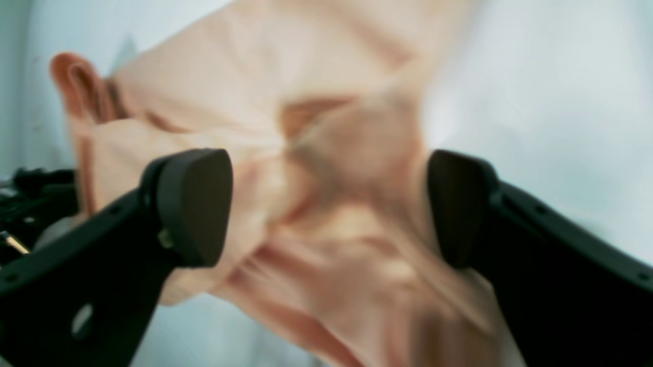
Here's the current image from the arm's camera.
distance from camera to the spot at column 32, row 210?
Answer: around 29.4 centimetres
